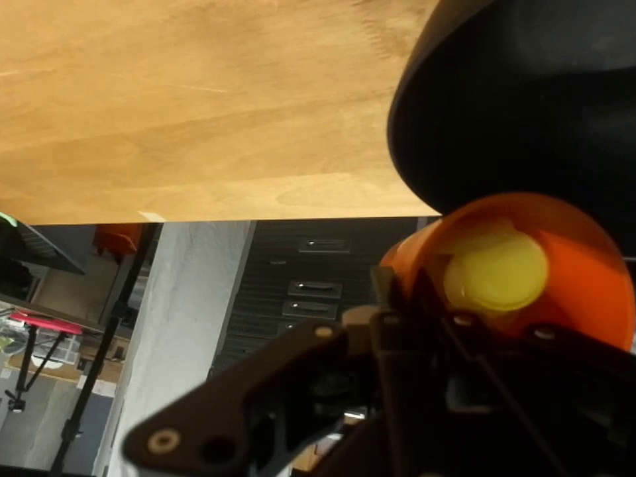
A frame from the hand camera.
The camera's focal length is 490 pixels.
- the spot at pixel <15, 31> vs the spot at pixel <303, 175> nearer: spot at pixel <15, 31>
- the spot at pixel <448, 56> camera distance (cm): 21.0
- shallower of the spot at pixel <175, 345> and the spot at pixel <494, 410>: spot at pixel <494, 410>
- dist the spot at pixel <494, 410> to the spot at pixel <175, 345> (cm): 206.0
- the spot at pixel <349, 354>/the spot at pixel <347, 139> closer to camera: spot at pixel <349, 354>
